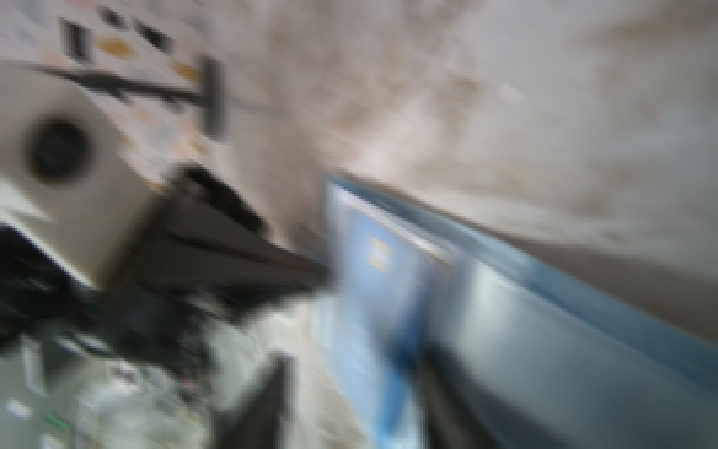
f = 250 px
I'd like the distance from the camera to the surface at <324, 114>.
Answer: approx. 0.142m
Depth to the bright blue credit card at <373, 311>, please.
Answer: approx. 0.106m
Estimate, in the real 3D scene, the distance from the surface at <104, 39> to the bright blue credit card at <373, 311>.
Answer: approx. 0.607m
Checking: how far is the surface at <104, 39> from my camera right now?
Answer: approx. 0.413m
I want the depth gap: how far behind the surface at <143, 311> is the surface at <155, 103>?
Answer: approx. 0.380m
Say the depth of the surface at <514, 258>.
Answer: approx. 0.068m
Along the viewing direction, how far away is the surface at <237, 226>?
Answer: approx. 0.129m
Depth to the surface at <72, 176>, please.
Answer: approx. 0.082m
